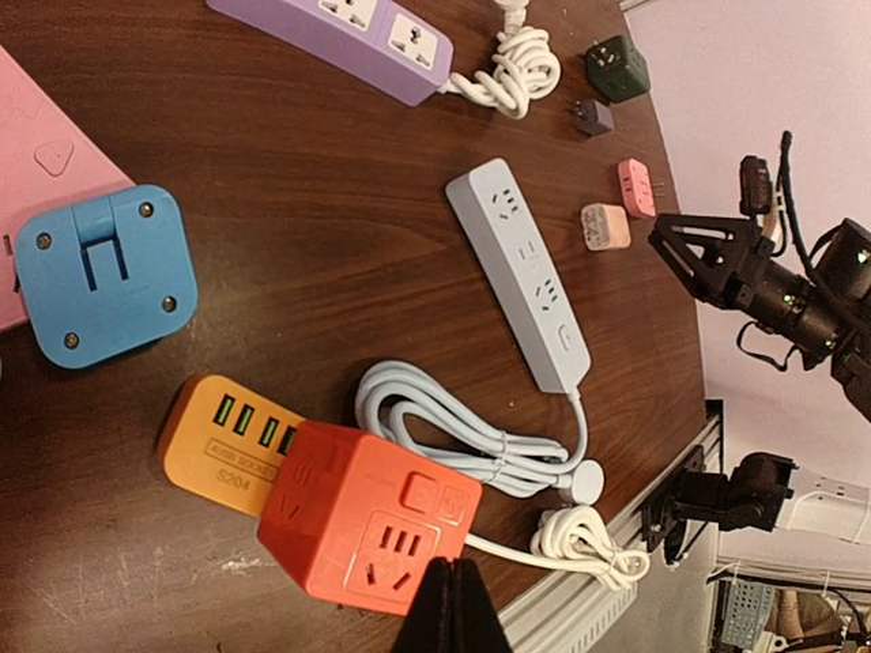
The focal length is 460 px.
### From the camera's point of view, does the blue adapter need to move closer or farther to get to the white power strip located at [487, 203]?
A. closer
B. farther
B. farther

### Determine whether the purple power strip located at [373, 40] is down or up from the white power strip located at [487, 203] in the image.
A. up
B. down
A. up

### camera-relative depth of the blue adapter versus the purple power strip located at [373, 40]: closer or farther?
A. closer
B. farther
A. closer

### In the photo, does the blue adapter lie right or left of the white power strip located at [487, 203]?
A. right
B. left
B. left

### In the camera view, which way is the blue adapter from the purple power strip located at [373, 40]: left or right?
A. left
B. right
A. left

